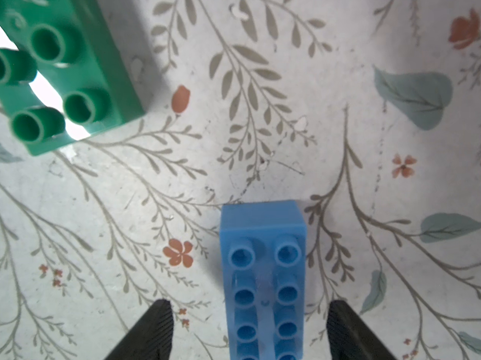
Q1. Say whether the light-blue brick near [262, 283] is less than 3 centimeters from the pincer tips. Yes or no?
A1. Yes.

